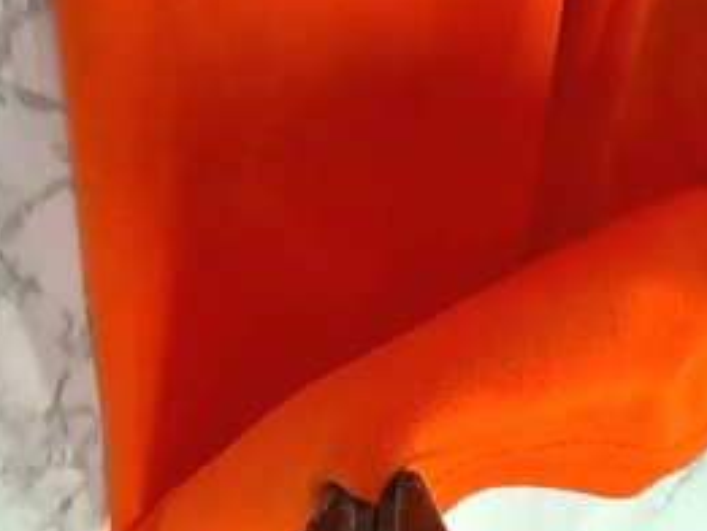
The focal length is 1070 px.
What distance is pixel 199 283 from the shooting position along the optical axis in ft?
0.678

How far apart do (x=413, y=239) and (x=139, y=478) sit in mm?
77

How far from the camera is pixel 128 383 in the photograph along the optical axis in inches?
8.25

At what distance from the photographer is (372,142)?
21.2 centimetres

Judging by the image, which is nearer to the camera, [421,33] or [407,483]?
[407,483]

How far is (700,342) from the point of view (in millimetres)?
184

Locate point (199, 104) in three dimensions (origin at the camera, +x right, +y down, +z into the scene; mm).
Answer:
(-27, -28, 189)

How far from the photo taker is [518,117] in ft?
0.741

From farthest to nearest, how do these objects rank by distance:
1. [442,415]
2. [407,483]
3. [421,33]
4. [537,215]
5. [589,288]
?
1. [537,215]
2. [421,33]
3. [589,288]
4. [442,415]
5. [407,483]

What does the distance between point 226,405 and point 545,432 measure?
80 millimetres

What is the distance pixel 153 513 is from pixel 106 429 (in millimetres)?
23

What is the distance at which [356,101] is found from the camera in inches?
8.13

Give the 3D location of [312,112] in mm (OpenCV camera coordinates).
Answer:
(-7, -28, 202)

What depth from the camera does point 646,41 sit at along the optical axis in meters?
0.241

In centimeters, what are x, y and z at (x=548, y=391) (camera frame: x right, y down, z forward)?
(3.1, 2.0, 16.7)

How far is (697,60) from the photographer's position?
0.830ft

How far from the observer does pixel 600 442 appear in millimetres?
177

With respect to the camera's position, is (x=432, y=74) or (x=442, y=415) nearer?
(x=442, y=415)

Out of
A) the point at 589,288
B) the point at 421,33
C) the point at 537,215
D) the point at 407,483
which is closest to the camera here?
the point at 407,483

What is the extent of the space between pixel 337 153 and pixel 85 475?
0.086m

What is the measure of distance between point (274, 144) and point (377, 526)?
3.85 inches

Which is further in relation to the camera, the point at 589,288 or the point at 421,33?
the point at 421,33
